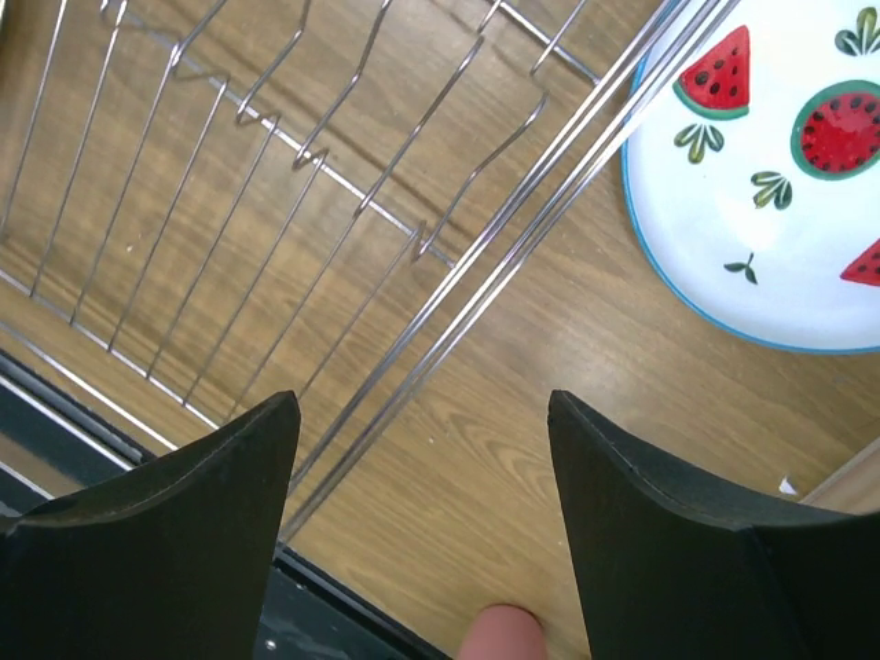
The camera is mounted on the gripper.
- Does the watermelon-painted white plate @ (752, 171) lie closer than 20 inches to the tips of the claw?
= Yes.
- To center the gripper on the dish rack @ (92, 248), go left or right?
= left
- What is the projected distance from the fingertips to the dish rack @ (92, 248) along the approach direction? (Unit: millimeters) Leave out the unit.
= 193
